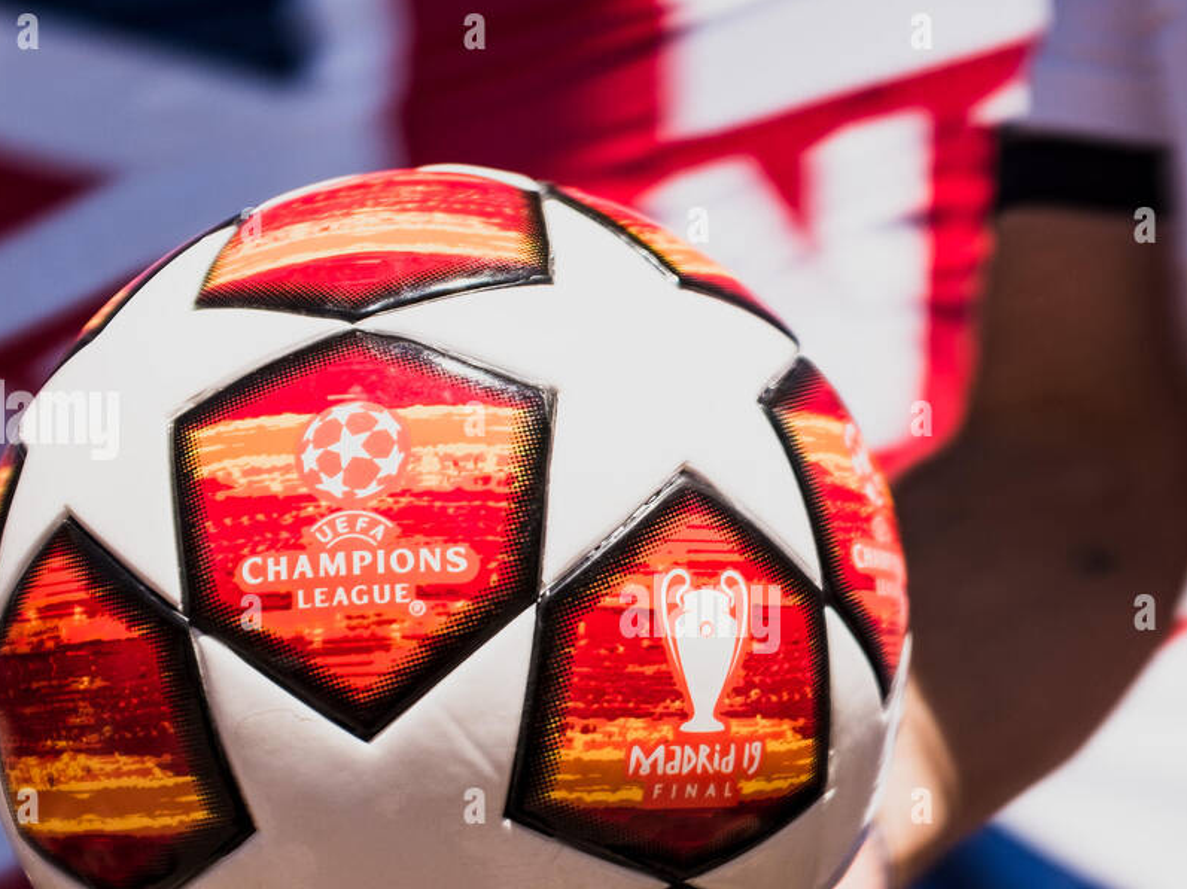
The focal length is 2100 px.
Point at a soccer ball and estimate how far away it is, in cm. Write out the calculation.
Position in the image: (434, 639)
Edge pixels: (8, 824), (860, 445)
Size in pixels = √((860 − 8)² + (824 − 445)²) = 932 px
Physical size ≈ 14.2 cm
Depth = focal length × physical size ÷ size in pixels = 2100 × 14.2 ÷ 932 = 32.0 cm
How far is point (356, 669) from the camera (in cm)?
30.5
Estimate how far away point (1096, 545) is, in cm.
45.8
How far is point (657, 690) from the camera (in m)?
0.31
